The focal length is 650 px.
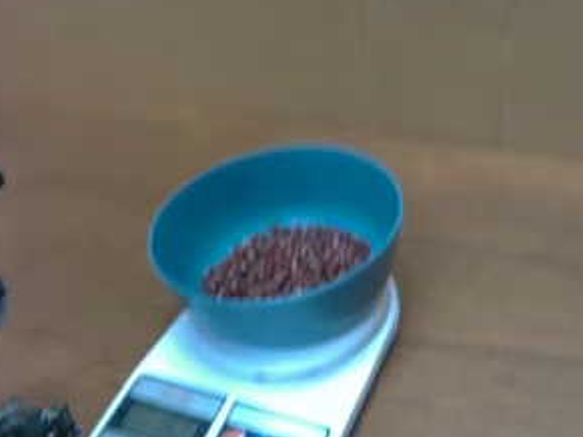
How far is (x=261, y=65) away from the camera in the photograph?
29.26 inches

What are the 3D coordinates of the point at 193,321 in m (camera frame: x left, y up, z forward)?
(0.062, -0.067, 0.443)

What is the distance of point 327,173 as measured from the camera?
1.635 feet

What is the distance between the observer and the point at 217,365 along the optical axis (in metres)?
0.45

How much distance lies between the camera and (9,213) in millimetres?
692

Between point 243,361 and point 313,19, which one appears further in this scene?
point 313,19

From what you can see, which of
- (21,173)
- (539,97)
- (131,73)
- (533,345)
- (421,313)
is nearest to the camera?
(533,345)

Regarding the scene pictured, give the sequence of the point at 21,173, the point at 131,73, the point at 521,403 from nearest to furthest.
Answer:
1. the point at 521,403
2. the point at 21,173
3. the point at 131,73

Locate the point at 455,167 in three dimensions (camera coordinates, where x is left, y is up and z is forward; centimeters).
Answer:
(-16.4, 5.1, 63.0)

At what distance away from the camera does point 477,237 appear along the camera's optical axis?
540 mm

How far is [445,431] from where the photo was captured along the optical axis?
15.71 inches

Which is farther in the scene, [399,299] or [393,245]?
[399,299]

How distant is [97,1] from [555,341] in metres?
0.66

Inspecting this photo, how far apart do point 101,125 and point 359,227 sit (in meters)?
0.45

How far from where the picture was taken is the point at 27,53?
93.7 centimetres

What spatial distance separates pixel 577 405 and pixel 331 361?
16.0 centimetres

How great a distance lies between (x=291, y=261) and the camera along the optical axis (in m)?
0.47

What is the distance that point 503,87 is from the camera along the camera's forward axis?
60.7 cm

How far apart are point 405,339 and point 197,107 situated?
0.47 m

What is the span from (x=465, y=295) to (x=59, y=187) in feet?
1.46

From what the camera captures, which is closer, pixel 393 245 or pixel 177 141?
pixel 393 245

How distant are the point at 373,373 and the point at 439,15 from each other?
1.155ft

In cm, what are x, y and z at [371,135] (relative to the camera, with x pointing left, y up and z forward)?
(-8.9, 9.1, 70.5)
